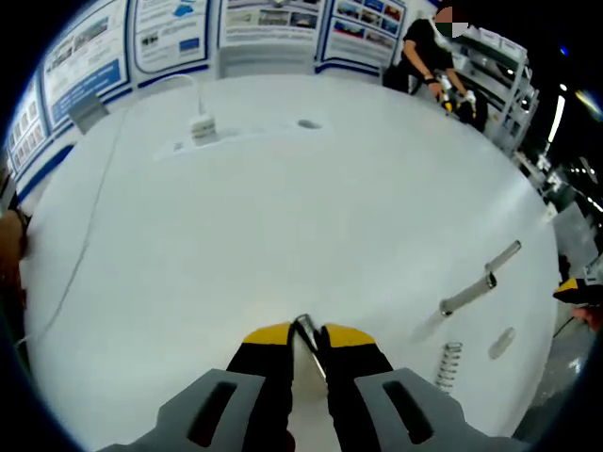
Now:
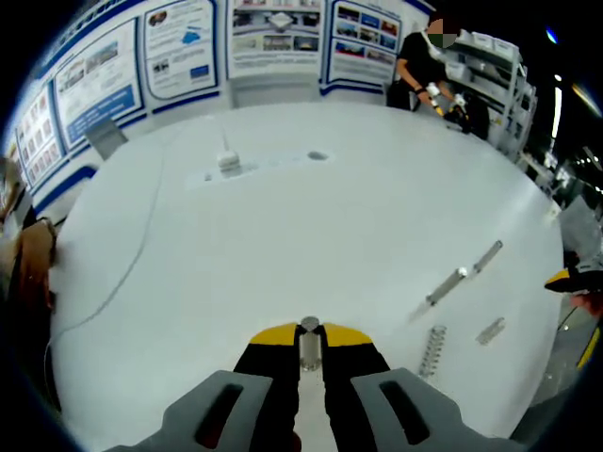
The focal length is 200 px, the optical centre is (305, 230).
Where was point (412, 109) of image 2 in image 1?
[410, 92]
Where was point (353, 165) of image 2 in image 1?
[351, 138]
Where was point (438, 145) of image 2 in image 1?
[439, 130]
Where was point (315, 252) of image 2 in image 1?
[304, 241]
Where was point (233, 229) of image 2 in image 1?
[199, 207]
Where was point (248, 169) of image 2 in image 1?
[226, 136]
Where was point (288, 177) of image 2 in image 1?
[274, 146]
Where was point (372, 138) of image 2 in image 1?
[371, 114]
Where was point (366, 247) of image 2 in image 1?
[369, 236]
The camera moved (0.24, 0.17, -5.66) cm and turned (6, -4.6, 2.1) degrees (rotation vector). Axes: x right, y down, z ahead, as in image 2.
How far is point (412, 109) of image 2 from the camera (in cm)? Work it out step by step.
Match in image 1: (410, 92)
Lens distortion: too large to triangulate
Depth by eye ≈ 101.9 cm
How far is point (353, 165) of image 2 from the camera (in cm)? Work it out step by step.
Match in image 1: (351, 138)
Lens distortion: too large to triangulate
Depth by eye ≈ 36.2 cm
